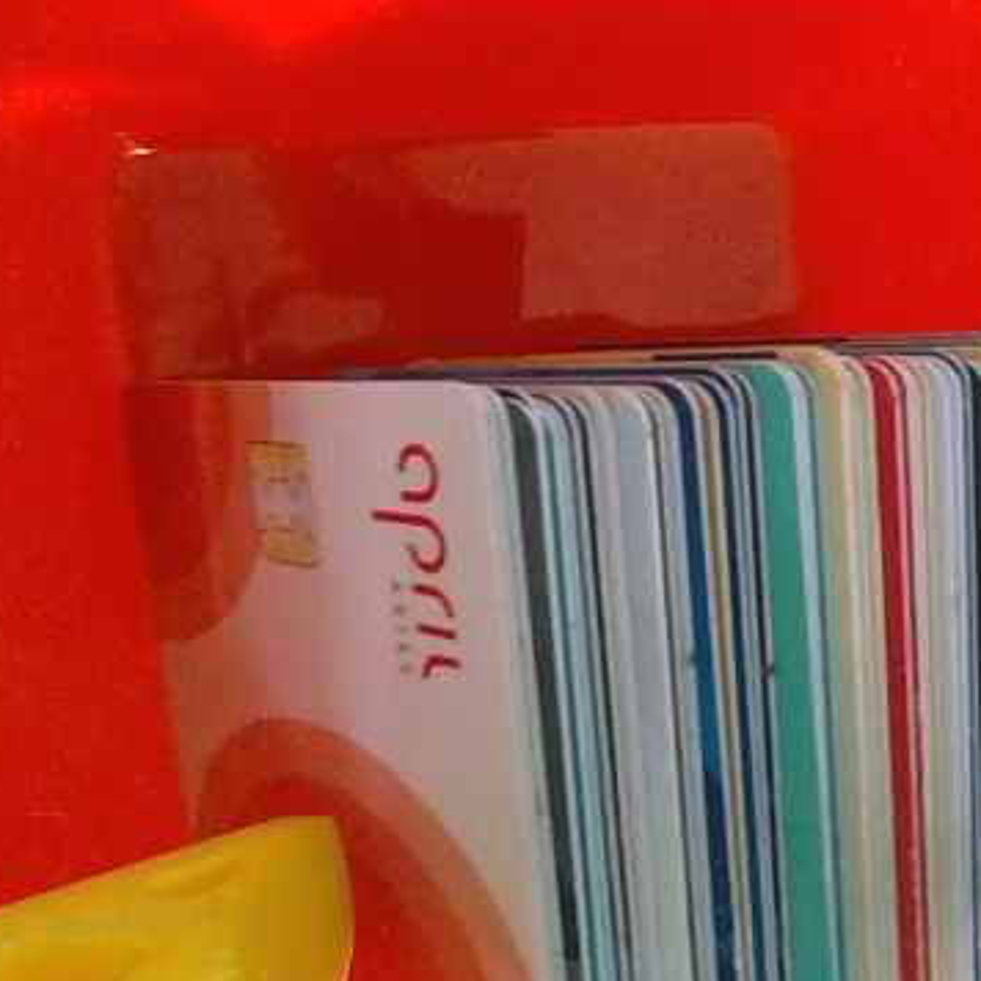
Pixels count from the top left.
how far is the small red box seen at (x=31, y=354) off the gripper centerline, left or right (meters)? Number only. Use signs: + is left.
0.061
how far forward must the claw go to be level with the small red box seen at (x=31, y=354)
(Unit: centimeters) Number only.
3.0
